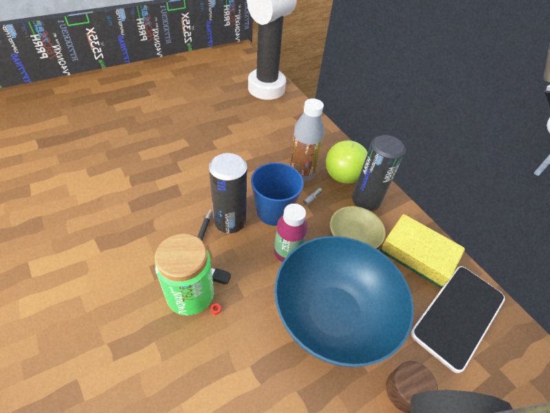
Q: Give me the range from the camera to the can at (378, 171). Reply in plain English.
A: It's roughly 57 cm from the lens.
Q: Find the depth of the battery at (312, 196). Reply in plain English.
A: Somewhere near 64 cm.
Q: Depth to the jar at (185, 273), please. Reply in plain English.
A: 42 cm, roughly.
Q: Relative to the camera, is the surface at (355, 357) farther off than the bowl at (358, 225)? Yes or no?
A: no
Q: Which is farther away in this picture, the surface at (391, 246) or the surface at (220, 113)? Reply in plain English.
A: the surface at (220, 113)
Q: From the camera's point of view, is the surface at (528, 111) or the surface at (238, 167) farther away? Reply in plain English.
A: The surface at (528, 111) is further away.
